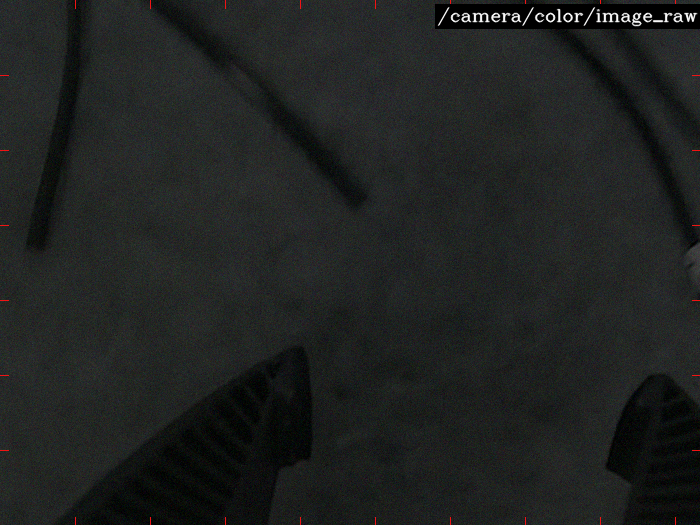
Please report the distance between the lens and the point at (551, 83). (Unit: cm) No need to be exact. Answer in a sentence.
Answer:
I'd estimate 20 centimetres.
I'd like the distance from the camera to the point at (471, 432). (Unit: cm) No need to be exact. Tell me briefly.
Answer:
Around 17 centimetres.
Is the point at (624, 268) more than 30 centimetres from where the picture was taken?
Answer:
No
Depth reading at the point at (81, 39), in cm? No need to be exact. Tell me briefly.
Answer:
Roughly 19 centimetres.
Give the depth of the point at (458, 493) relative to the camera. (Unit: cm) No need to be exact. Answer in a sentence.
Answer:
The point at (458, 493) sits about 16 centimetres away.
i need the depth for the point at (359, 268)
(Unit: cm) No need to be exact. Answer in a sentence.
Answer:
It's about 18 centimetres away.
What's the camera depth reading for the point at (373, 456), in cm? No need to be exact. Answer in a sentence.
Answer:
The depth is 16 centimetres.
